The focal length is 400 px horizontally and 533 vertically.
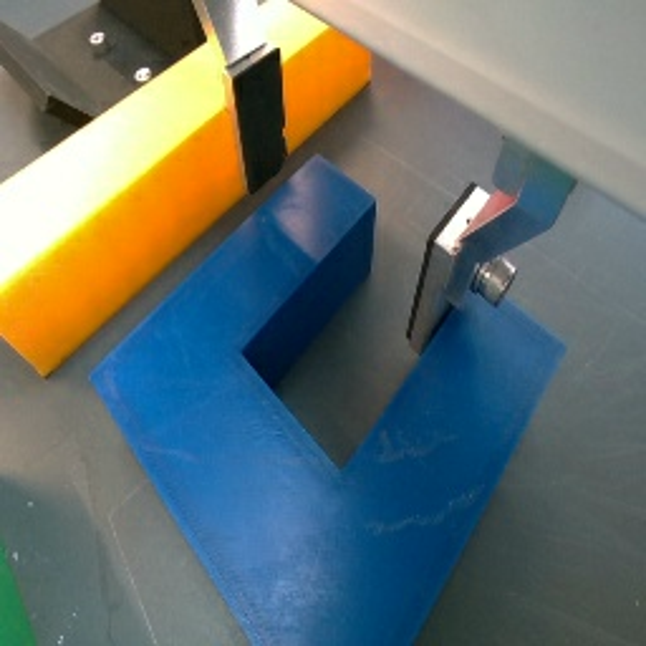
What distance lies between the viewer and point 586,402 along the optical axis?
0.446 feet

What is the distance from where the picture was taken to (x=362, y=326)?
154 millimetres

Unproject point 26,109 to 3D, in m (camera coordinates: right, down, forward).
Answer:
(-0.171, -0.094, 0.230)

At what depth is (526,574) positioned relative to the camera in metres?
0.115

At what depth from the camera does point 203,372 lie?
0.375 feet

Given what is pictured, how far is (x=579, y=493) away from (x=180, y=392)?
12.5cm

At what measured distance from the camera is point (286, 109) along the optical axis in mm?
185

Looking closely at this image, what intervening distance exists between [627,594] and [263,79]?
0.171 m

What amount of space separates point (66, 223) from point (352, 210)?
0.099 m

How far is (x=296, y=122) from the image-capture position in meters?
0.194

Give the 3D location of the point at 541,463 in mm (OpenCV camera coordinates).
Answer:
(74, 35, 128)

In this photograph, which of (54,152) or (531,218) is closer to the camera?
(531,218)

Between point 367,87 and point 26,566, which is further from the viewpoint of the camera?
point 367,87

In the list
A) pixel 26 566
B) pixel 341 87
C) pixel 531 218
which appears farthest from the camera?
pixel 341 87

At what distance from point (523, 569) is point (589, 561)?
0.064ft

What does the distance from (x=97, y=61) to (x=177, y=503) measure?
228 millimetres

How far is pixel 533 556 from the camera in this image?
0.116 meters

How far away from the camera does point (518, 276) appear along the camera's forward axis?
0.527 feet

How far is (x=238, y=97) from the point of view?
0.145 m

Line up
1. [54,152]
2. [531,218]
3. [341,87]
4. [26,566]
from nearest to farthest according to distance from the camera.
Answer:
[531,218], [26,566], [54,152], [341,87]

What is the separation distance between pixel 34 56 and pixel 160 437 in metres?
0.205

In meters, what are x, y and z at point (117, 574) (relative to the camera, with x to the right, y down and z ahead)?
(-0.061, 0.058, 0.120)

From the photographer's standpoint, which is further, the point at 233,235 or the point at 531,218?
the point at 233,235
